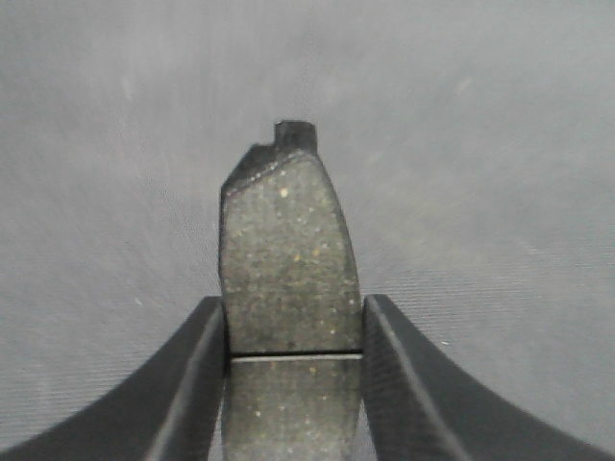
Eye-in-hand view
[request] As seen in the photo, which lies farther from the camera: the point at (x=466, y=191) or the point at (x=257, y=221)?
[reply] point at (x=466, y=191)
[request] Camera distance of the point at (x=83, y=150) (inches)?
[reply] 13.0
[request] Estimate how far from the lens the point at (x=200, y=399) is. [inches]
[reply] 3.4
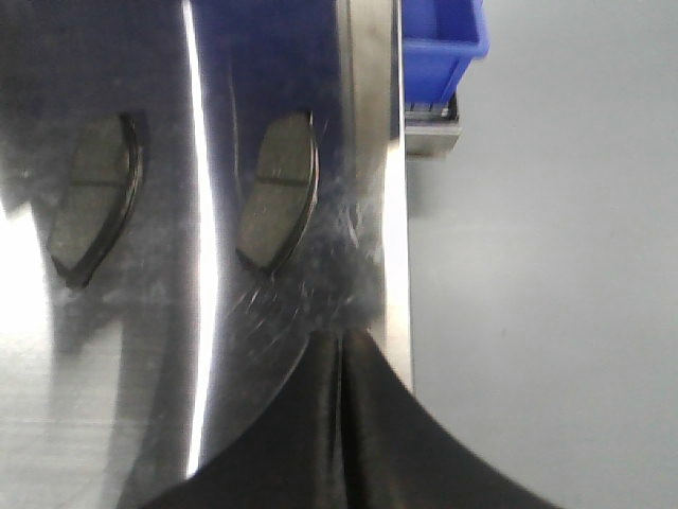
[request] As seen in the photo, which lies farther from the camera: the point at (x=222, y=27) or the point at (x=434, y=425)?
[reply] point at (x=222, y=27)
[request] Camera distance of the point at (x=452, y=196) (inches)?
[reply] 45.0
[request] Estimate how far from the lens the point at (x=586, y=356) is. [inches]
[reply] 40.4
